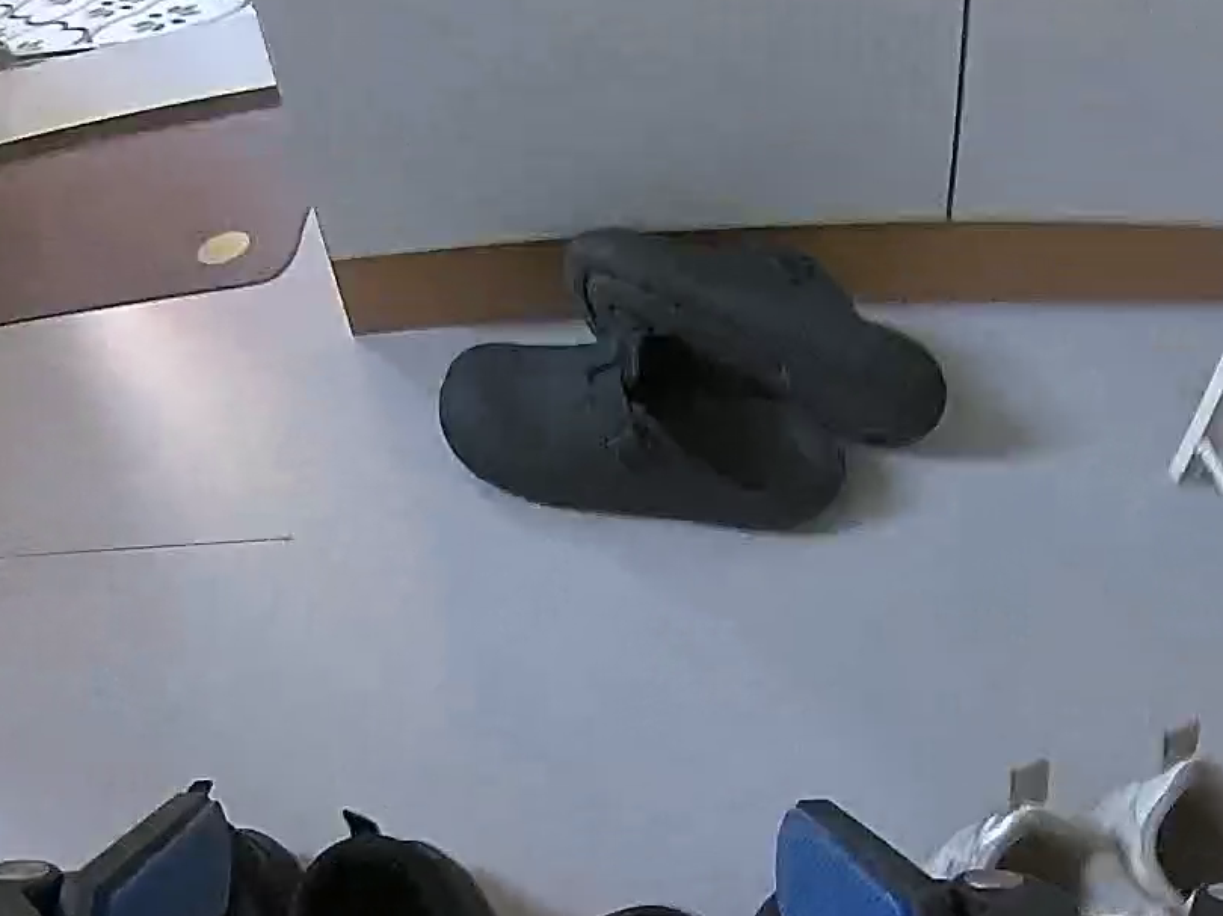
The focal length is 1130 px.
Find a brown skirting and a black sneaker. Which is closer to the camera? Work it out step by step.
Brown skirting: at (921, 255), depth ≈ 82.9 cm
Black sneaker: at (763, 310), depth ≈ 75.0 cm
Comparison: 75.0 < 82.9
Closer: black sneaker
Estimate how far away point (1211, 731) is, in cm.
59.3
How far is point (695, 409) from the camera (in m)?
0.764
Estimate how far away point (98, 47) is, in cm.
150.4
